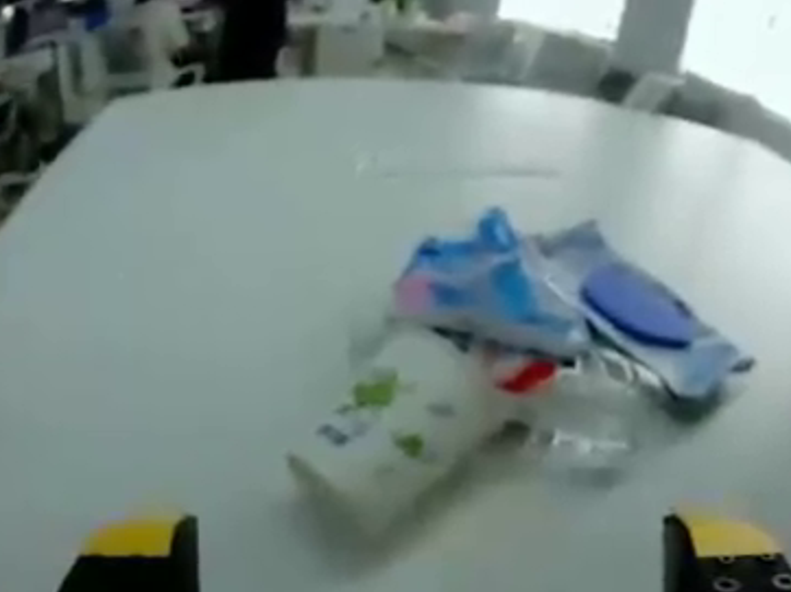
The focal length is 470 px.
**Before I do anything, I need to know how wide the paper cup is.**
2.2 inches

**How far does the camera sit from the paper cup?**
7.6 inches

